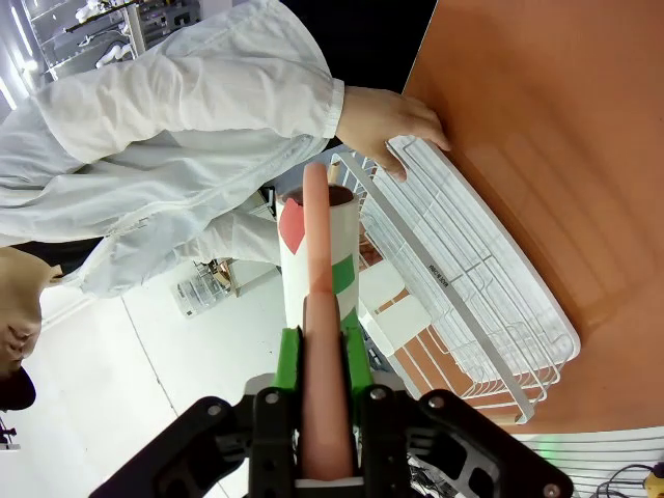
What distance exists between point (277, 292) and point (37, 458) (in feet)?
13.79

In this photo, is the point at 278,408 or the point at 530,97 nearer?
the point at 278,408

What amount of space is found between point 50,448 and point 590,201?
560.8 cm

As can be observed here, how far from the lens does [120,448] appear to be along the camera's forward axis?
3706 millimetres

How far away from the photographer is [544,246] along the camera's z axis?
42.5 centimetres

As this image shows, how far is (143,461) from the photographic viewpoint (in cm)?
7.6

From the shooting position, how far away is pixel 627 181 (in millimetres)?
284

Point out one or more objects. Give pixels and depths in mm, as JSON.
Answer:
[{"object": "pink-handled roller", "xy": [313, 233], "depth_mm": 179}]

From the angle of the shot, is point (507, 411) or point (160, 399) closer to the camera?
point (507, 411)

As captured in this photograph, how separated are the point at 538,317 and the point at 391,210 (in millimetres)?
257

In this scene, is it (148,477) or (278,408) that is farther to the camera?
(278,408)

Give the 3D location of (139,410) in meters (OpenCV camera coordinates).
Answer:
(-2.413, 1.920, 3.997)

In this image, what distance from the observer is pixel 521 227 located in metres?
0.45

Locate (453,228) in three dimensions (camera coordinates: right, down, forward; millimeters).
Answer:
(178, -41, 531)

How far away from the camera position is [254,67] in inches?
14.60

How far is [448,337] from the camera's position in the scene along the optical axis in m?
0.68

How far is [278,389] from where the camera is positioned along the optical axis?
0.11m

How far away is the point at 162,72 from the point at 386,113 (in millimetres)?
263
